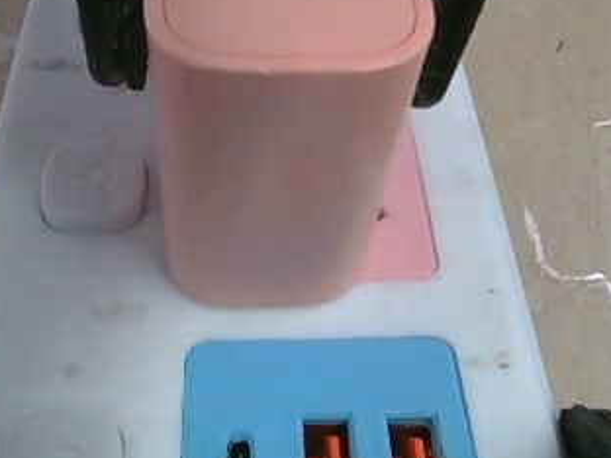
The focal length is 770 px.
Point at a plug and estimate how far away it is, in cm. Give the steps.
Position in the image: (286, 112)
Endpoints: (149, 69), (420, 69)
Size in pixels = 420 - 149 = 271 px
Real size ≈ 2.5 cm
Distance from the camera = focal length * real size / size in pixels = 770 * 2.5 / 271 = 7.1 cm
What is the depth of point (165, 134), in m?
0.078
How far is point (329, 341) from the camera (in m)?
0.095
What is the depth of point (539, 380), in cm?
9.2
